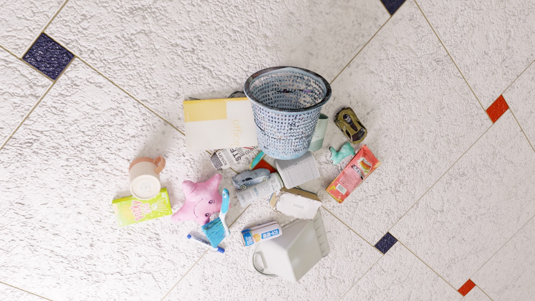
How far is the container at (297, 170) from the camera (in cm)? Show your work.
Endpoints: (279, 175), (316, 161)
True span ≈ 12.2 cm
Apparent span = sqrt((316 - 279)^2 + (175 - 161)^2) = 40 px
Focal length ≈ 380 px
Distance = focal length * true span / apparent span = 380 * 12.2 / 40 = 115.9 cm
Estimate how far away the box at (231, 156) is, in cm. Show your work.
Endpoints: (211, 155), (257, 149)
True span ≈ 13.6 cm
Apparent span = sqrt((257 - 211)^2 + (155 - 149)^2) = 46 px
Distance = focal length * true span / apparent span = 380 * 13.6 / 46 = 112.3 cm
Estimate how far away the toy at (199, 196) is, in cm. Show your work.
Endpoints: (172, 220), (221, 175)
True span ≈ 20.2 cm
Apparent span = sqrt((221 - 172)^2 + (220 - 175)^2) = 67 px
Distance = focal length * true span / apparent span = 380 * 20.2 / 67 = 114.6 cm
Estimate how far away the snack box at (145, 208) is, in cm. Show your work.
Endpoints: (114, 213), (169, 201)
True span ≈ 16.6 cm
Apparent span = sqrt((169 - 114)^2 + (213 - 201)^2) = 56 px
Distance = focal length * true span / apparent span = 380 * 16.6 / 56 = 112.6 cm
